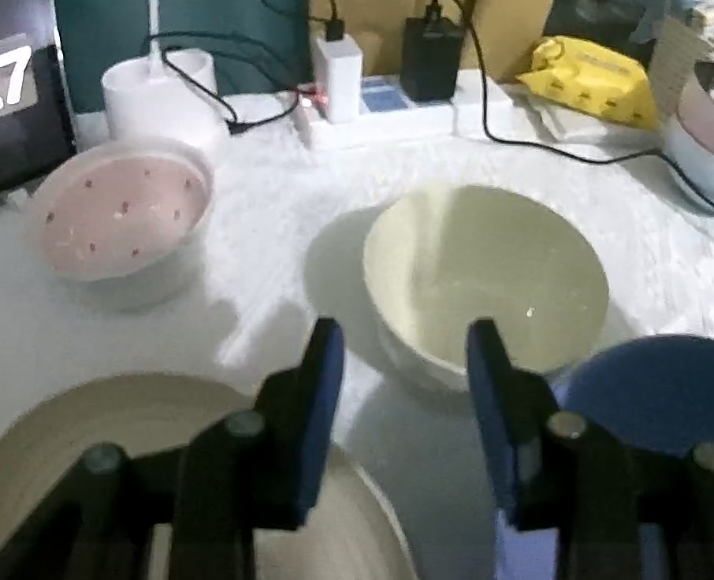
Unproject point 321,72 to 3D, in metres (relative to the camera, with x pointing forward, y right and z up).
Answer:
(0.339, -0.029, 0.163)

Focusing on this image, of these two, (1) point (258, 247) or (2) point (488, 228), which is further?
(1) point (258, 247)

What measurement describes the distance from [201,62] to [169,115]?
0.168ft

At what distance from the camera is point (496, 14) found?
373mm

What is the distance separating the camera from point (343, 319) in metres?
0.275

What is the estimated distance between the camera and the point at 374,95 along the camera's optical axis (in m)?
0.388

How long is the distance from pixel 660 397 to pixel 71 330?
12.24 inches

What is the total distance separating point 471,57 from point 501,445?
16.87 inches

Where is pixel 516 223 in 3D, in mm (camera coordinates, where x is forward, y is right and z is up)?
(255, 88, 36)

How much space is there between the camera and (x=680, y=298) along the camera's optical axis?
0.932ft

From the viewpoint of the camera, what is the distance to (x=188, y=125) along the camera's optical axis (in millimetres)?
343

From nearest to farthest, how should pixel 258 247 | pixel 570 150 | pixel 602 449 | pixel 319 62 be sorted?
pixel 602 449, pixel 258 247, pixel 319 62, pixel 570 150

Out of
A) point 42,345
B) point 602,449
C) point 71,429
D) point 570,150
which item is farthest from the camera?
point 570,150

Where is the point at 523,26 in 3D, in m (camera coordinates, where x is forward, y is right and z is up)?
(0.391, 0.158, 0.249)

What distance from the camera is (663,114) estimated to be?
42.0 cm

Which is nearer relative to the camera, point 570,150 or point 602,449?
point 602,449

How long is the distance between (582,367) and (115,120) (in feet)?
1.154

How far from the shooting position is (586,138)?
0.387m

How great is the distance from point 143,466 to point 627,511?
8.1 centimetres

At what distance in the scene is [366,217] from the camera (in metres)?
0.330

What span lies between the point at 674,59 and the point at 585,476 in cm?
51.1

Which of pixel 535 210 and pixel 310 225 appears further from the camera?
pixel 310 225

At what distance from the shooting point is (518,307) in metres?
0.275
